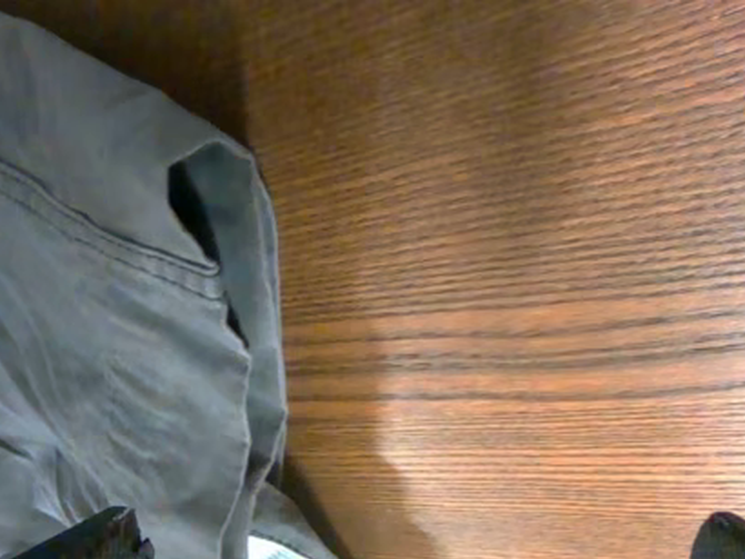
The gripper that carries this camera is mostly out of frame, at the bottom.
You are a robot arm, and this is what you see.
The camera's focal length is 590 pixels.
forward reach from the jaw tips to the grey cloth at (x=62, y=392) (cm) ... 12.1
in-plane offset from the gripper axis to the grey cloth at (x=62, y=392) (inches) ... left by 5.4, down by 1.8
